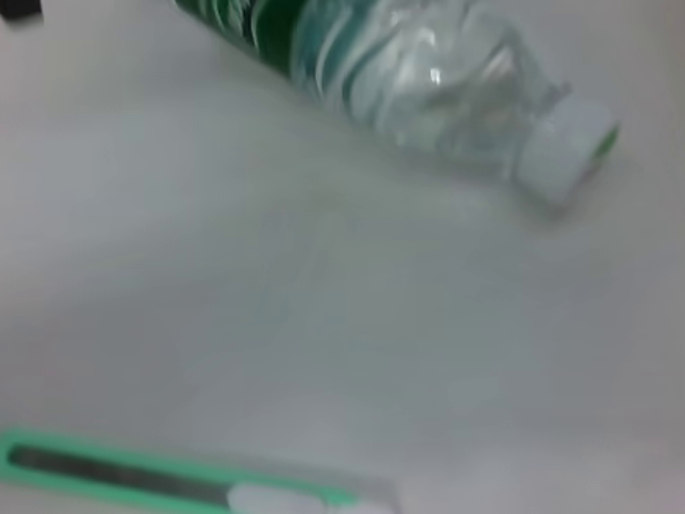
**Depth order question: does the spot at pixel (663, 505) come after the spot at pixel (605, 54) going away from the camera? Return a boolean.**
false

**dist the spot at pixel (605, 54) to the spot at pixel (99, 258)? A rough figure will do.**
7 inches

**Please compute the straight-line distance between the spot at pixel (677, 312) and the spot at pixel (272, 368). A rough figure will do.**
5 inches

